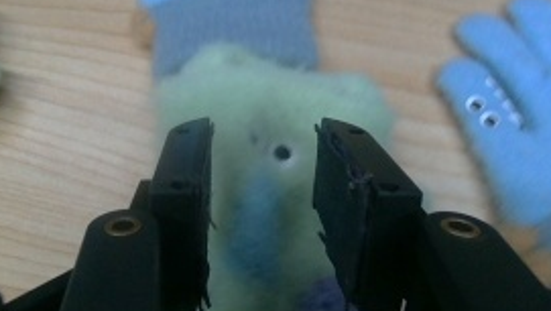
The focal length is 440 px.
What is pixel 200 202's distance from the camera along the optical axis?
0.237ft

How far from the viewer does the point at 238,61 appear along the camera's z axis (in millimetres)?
108

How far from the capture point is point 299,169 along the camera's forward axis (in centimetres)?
10.1

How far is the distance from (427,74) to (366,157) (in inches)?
3.76

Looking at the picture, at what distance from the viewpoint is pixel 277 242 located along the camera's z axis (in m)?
0.10

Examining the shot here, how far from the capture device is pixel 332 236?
0.283 ft

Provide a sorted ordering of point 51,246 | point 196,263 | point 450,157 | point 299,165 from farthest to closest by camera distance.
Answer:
point 450,157, point 51,246, point 299,165, point 196,263

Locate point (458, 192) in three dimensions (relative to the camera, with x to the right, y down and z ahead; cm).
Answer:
(5.5, 1.1, 14.3)

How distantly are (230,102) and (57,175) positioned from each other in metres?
0.07

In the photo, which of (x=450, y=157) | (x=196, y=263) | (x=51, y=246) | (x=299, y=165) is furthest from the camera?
(x=450, y=157)

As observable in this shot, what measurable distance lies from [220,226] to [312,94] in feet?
0.12

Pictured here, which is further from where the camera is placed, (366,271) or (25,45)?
(25,45)

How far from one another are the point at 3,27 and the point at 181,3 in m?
0.08

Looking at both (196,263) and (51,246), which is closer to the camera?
(196,263)

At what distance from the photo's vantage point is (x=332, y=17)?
177mm

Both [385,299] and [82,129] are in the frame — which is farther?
[82,129]

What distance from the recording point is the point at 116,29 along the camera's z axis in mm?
169

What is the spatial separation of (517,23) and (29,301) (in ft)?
0.59

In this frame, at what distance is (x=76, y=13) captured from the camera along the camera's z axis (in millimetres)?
173

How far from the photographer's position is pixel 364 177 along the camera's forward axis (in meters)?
0.08

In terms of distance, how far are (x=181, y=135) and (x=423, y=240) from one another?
49 mm

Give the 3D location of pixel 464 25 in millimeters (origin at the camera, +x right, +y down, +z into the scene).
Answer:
(69, -48, 171)

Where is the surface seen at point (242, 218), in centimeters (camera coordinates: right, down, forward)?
(-0.7, 1.4, 9.6)
